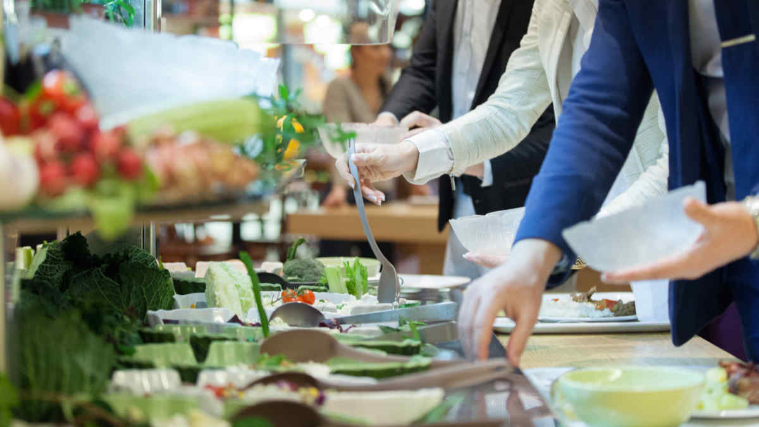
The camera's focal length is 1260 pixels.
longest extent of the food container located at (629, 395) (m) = 0.17
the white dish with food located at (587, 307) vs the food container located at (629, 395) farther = white dish with food
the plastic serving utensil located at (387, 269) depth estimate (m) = 2.14
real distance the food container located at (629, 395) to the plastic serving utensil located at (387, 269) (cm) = 80
